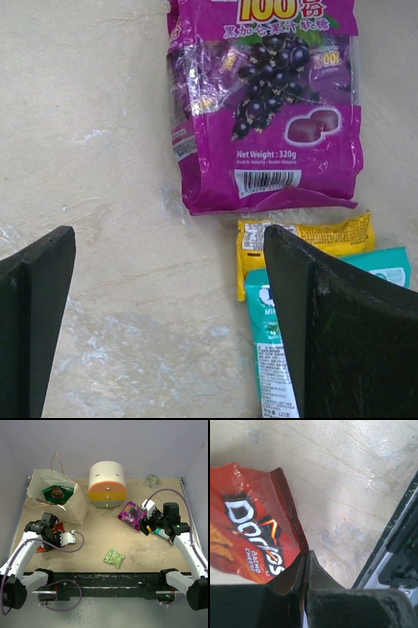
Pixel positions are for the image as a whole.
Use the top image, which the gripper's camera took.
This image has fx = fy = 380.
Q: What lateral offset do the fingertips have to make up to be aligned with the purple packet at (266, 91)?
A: right by 6.6 cm
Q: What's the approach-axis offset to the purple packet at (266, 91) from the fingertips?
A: approx. 13.1 cm
